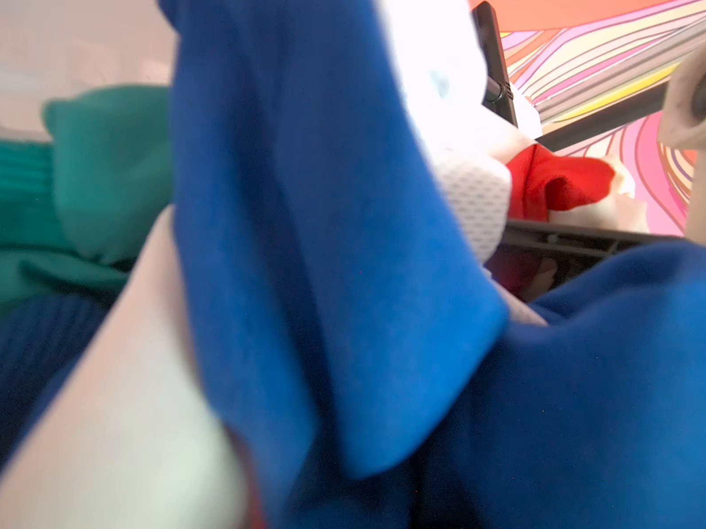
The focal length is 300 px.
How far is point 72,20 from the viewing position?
0.113m

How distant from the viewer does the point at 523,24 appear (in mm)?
459

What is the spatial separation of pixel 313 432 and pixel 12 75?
0.489 ft

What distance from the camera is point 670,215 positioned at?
1.635 ft

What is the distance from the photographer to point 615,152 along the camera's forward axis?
22.04 inches

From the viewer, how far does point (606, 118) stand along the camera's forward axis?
30.3cm

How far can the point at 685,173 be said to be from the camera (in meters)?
0.488

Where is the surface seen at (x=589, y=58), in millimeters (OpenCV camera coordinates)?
(422, -345, 531)

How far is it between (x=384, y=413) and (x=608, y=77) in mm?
786

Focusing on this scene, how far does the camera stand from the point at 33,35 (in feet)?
0.344

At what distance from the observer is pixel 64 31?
111 mm

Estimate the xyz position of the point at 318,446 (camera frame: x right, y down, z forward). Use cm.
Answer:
(-0.6, 3.0, 5.3)

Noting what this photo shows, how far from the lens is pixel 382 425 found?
5.0cm

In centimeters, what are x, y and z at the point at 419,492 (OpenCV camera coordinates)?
(1.3, 4.1, 5.7)

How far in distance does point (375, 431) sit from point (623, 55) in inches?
30.58
